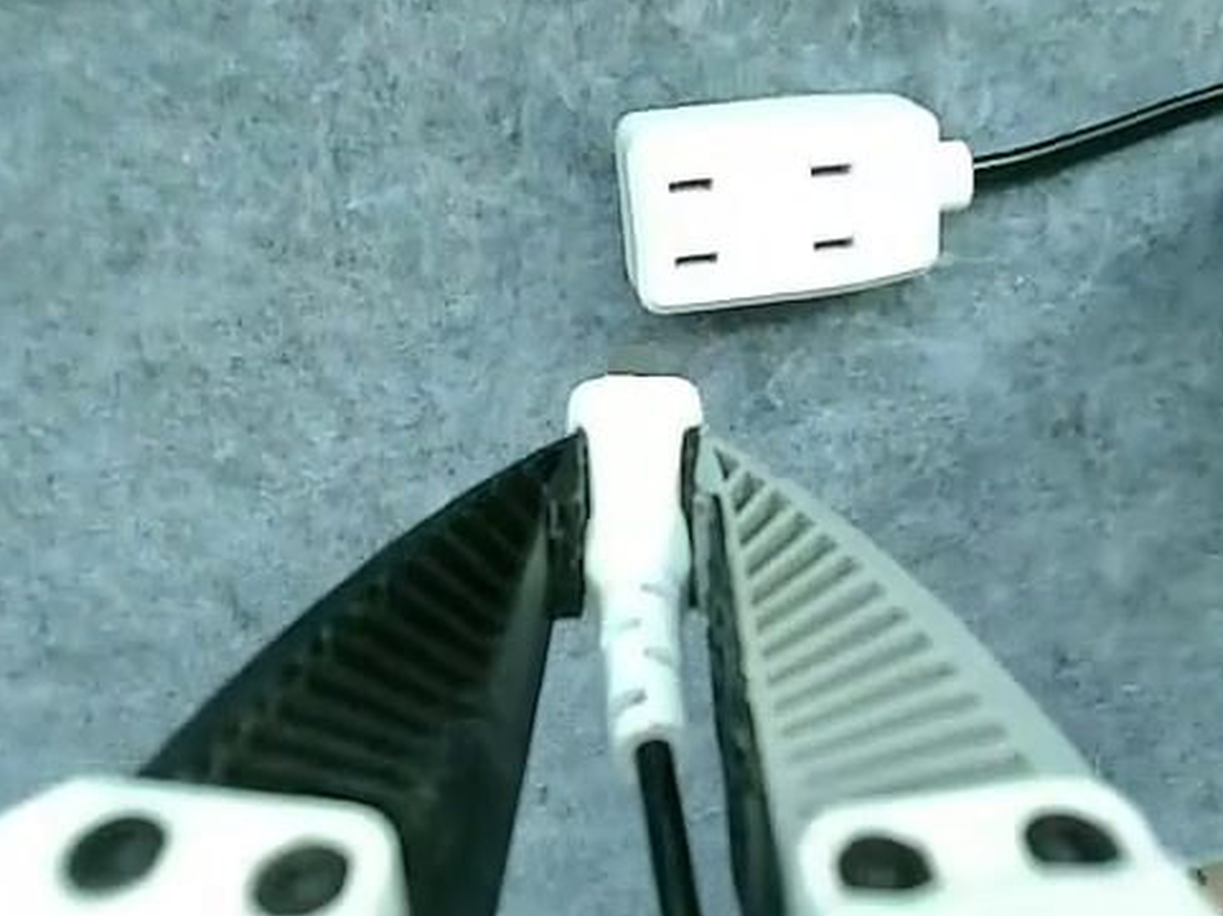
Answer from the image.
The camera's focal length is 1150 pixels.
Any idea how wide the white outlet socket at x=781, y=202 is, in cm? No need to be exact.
3

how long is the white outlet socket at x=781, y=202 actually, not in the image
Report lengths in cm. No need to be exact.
6

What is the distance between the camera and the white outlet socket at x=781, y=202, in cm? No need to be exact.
18

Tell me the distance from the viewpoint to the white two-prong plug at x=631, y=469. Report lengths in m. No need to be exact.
0.14

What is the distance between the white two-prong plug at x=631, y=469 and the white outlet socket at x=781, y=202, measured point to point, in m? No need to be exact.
0.06

